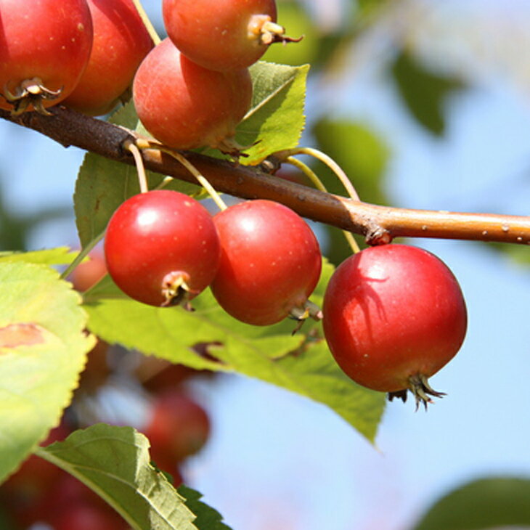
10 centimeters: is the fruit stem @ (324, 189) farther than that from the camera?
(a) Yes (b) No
a

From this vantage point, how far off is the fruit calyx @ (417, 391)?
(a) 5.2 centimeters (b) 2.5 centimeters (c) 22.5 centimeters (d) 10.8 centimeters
c

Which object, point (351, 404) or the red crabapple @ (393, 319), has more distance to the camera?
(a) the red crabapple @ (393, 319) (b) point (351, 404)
b

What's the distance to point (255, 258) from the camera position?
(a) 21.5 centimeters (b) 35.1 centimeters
a

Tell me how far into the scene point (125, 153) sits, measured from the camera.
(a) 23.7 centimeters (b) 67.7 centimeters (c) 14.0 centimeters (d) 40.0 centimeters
a

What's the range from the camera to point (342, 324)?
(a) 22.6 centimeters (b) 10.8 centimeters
a

